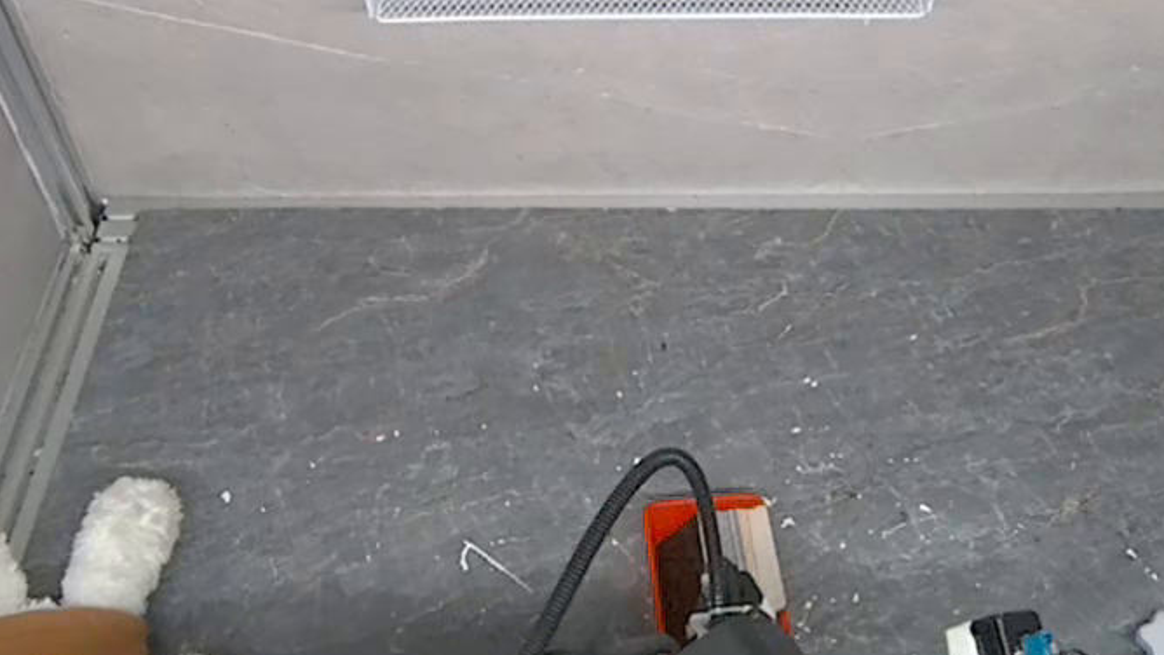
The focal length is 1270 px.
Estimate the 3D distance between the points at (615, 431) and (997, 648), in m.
0.45
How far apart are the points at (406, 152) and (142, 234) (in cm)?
26.7
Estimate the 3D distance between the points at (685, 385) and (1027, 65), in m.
0.43
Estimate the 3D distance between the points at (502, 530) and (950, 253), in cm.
50.4
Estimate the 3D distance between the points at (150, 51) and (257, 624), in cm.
52.4
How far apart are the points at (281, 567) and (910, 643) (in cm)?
48.4
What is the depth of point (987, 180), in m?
1.26
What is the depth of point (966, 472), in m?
1.04
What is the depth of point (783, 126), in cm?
120.6
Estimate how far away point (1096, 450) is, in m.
1.06
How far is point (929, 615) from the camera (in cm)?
96.2
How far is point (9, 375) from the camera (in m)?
1.18
